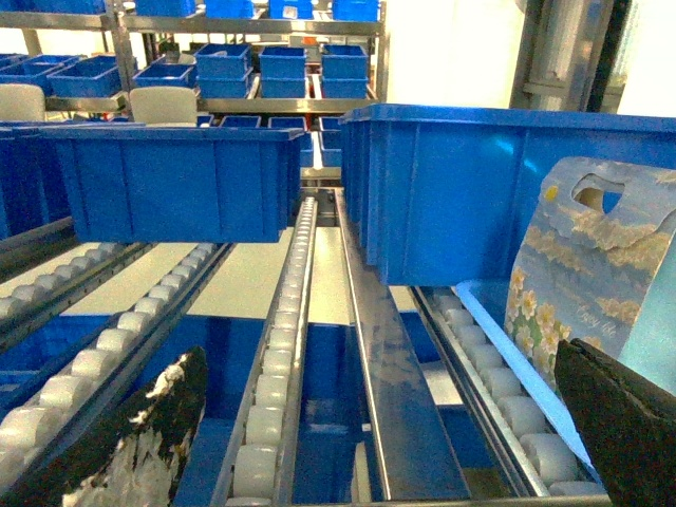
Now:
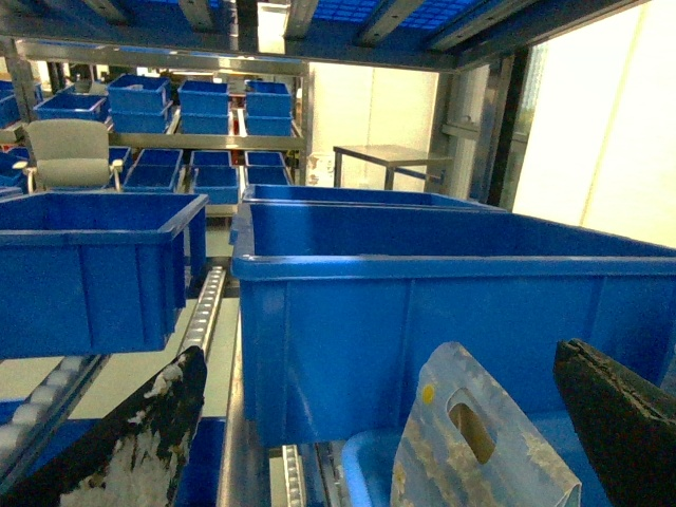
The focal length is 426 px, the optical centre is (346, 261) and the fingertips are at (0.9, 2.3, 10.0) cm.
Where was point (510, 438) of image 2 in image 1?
[638, 181]
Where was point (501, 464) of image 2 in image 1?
[629, 199]
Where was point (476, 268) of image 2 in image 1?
[590, 120]
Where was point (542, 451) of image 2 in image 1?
[671, 174]
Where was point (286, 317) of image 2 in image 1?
[413, 159]
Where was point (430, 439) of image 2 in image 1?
[553, 227]
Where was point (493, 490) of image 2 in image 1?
[622, 220]
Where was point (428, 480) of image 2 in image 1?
[549, 262]
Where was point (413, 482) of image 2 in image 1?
[533, 273]
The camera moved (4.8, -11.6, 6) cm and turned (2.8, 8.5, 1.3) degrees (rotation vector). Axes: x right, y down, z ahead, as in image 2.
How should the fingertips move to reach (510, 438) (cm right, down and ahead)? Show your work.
In image 1: (638, 181)
Lens distortion: small
Corrected for the turn = (638, 181) rotated by (-2.8, -8.5, -1.3) degrees = (550, 203)
Parallax in y = 203 − 438 = -235 px
Pixels from centre = 203 − 261 = -58 px
Depth = (focal length × move down − pixels from centre × move ahead) / parallax = (426 × (-11.6) − (-58) × 6) / (-235) = (-4941.6 − (-348)) / (-235) = -4593.6 / (-235) = 19.5 cm
Right of the camera = (x − centre x) × depth / focal length = (510 − 346) × 19.5 / 426 = 7.5 cm
Down from the camera = (y − centre y) × depth / focal length = (438 − 261) × 19.5 / 426 = 8.1 cm
From the fingertips = (right, down, depth) − fingertips = (7.5, 8.1, 19.5) − (0.9, 2.3, 10.0) = (6.6, 5.8, 9.5) cm
Between the fingers? no
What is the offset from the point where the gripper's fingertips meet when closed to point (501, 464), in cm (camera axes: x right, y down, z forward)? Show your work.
In image 1: (629, 199)
Lens distortion: small
Corrected for the turn = (629, 199) rotated by (-2.8, -8.5, -1.3) degrees = (543, 219)
Parallax in y = 219 − 464 = -245 px
Pixels from centre = 219 − 261 = -42 px
Depth = (focal length × move down − pixels from centre × move ahead) / parallax = (426 × (-11.6) − (-42) × 6) / (-245) = (-4941.6 − (-252)) / (-245) = -4689.6 / (-245) = 19.1 cm
Right of the camera ≈ 7.0 cm
Down from the camera ≈ 9.3 cm
From the fingertips = (right, down, depth) − fingertips = (7.0, 9.3, 19.1) − (0.9, 2.3, 10.0) = (6.1, 7.0, 9.1) cm
Between the fingers? no
